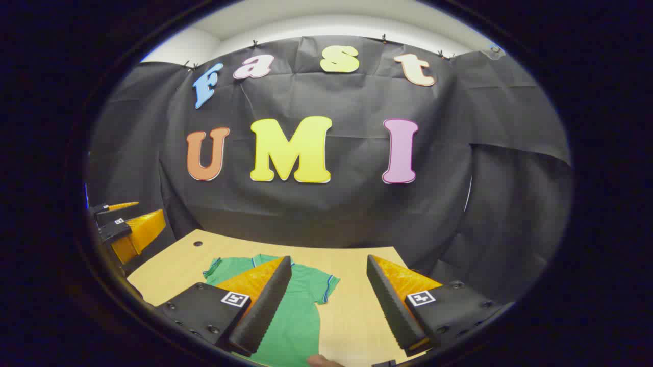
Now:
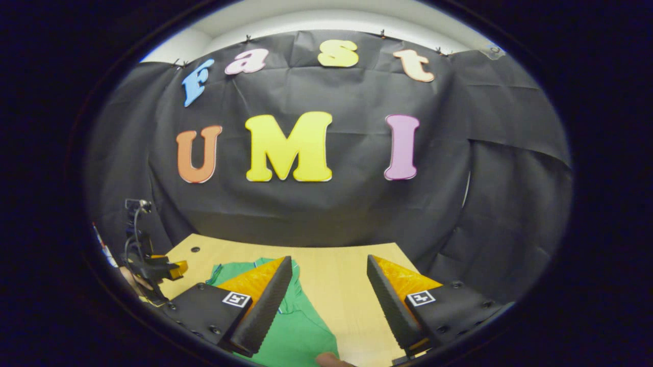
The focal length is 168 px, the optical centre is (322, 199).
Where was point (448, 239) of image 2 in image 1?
[448, 245]
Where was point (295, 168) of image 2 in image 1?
[295, 170]
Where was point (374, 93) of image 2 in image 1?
[374, 98]
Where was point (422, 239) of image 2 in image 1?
[421, 244]
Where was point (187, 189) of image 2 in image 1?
[194, 187]
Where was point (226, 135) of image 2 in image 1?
[233, 137]
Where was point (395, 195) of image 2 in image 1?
[393, 199]
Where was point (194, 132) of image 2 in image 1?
[203, 133]
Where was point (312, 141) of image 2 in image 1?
[312, 145]
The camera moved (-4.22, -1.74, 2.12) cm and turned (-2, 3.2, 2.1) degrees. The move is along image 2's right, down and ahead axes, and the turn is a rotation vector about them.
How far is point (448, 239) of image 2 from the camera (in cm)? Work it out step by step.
Match in image 1: (448, 245)
Lens distortion: too large to triangulate
Estimated depth ~ 70.5 cm
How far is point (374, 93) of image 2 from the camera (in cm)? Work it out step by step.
Match in image 1: (374, 98)
Lens distortion: too large to triangulate
Estimated depth ~ 53.9 cm
